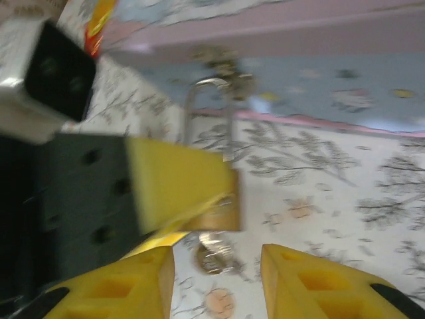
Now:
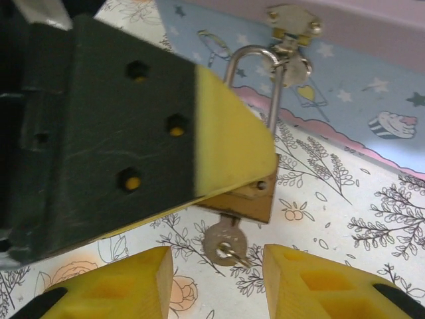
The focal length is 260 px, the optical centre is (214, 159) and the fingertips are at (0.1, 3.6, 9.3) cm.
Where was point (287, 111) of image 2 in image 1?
[268, 115]
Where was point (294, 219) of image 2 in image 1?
[303, 215]
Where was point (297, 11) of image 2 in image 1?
[206, 48]
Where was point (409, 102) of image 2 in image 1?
[339, 78]
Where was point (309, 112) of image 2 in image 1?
[283, 110]
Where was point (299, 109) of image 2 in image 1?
[274, 110]
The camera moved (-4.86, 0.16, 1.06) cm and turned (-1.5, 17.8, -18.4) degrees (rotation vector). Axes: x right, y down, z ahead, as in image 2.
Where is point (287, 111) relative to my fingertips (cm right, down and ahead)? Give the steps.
In image 1: (268, 115)
Lens distortion: small
Corrected for the turn = (268, 115) rotated by (1.5, -17.8, 18.4) degrees = (200, 115)
Shift in x = 200 - 287 = -87 px
Pixels from centre = 200 - 214 = -14 px
Depth = (focal length × move right - pixels from centre × move ahead) / shift = (260 × (-4.86) - (-14) × 1.06) / (-87) = (-1263.6 - (-14.84)) / (-87) = -1248.76 / (-87) = 14.4 cm
Right of the camera = (x - centre x) × depth / focal length = (287 - 214) × 14.4 / 260 = 4.0 cm
Down from the camera = (y - centre y) × depth / focal length = (111 - 159) × 14.4 / 260 = -2.7 cm
From the fingertips = (right, down, depth) - fingertips = (4.0, -2.7, 14.4) - (0.1, 3.6, 9.3) = (3.9, -6.3, 5.1) cm
Between the fingers? no
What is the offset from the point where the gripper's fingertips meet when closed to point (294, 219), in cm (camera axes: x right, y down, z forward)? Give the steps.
In image 1: (303, 215)
Lens distortion: small
Corrected for the turn = (303, 215) rotated by (1.5, -17.8, 18.4) degrees = (200, 217)
Shift in x = 200 - 294 = -94 px
Pixels from centre = 200 - 214 = -14 px
Depth = (focal length × move right - pixels from centre × move ahead) / shift = (260 × (-4.86) - (-14) × 1.06) / (-94) = (-1263.6 - (-14.84)) / (-94) = -1248.76 / (-94) = 13.3 cm
Right of the camera = (x - centre x) × depth / focal length = (294 - 214) × 13.3 / 260 = 4.1 cm
Down from the camera = (y - centre y) × depth / focal length = (219 - 159) × 13.3 / 260 = 3.1 cm
From the fingertips = (right, down, depth) - fingertips = (4.1, 3.1, 13.3) - (0.1, 3.6, 9.3) = (4.0, -0.5, 4.0) cm
Between the fingers? no
